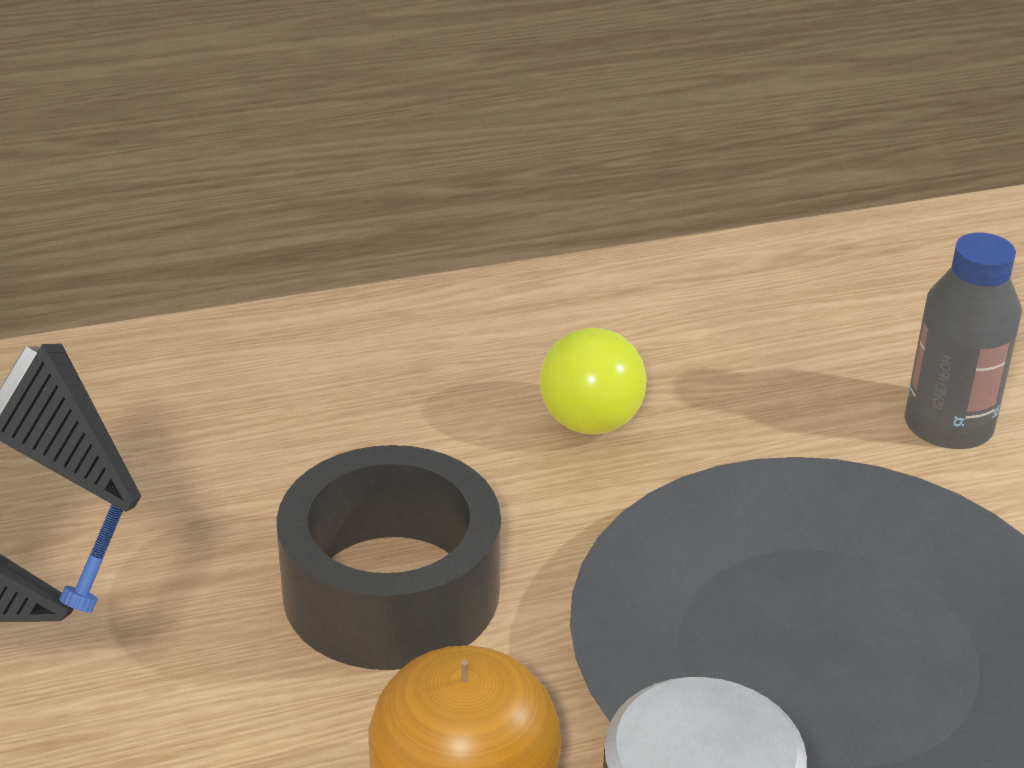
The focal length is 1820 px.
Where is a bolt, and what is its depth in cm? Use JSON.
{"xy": [81, 591], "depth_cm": 61.8}
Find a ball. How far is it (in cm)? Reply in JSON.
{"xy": [593, 381], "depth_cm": 94.2}
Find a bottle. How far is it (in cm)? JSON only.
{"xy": [965, 346], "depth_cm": 93.4}
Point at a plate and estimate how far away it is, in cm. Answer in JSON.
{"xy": [818, 608], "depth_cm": 87.2}
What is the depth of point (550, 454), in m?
0.966
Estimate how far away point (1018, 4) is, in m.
2.867
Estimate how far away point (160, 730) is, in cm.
81.1
